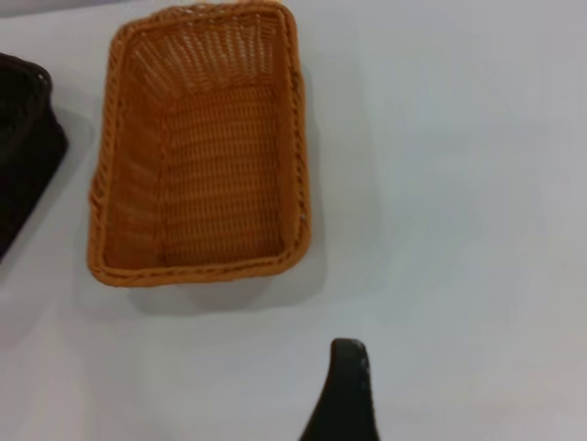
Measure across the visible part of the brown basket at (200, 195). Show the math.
True size: about 19.4 cm
Edges: (101, 148), (304, 139)
Apparent size = sqrt((304 - 101)^2 + (148 - 139)^2) = 203 px
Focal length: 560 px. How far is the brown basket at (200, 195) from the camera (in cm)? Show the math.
Distance = focal length * true size / apparent size = 560 * 19.4 / 203 = 53.5 cm
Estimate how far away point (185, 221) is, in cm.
58.2
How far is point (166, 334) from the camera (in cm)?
54.1
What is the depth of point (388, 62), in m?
0.640
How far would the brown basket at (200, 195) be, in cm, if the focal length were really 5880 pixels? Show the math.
Distance = focal length * true size / apparent size = 5880 * 19.4 / 203 = 561.9 cm
